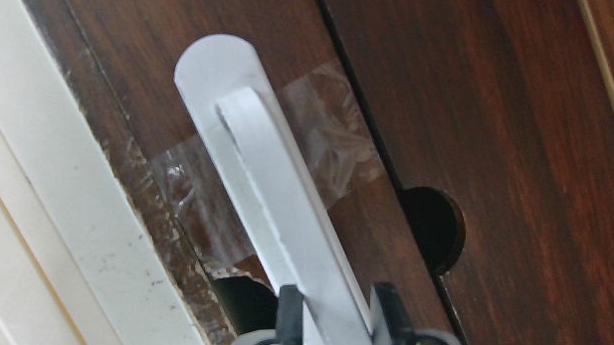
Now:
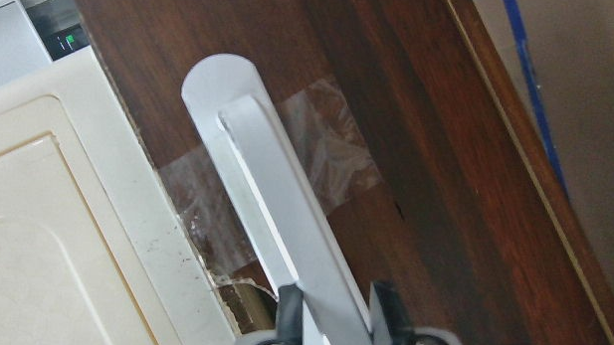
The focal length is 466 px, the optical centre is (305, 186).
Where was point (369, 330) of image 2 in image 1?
moved
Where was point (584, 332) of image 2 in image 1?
out of view
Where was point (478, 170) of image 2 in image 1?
[567, 160]
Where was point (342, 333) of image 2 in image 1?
moved
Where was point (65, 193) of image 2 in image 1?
out of view
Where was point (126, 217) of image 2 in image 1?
[65, 221]
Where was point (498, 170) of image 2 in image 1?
[592, 161]
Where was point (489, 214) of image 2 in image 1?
[574, 220]
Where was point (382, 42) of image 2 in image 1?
out of view
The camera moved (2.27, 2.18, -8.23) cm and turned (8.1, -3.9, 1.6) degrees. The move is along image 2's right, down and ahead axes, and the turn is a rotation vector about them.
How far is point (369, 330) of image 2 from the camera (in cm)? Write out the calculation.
In image 1: it moved, so can't triangulate
Depth by eye ≈ 14.5 cm
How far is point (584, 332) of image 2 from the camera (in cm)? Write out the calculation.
In image 1: out of view, so can't triangulate
Depth by eye ≈ 27.1 cm
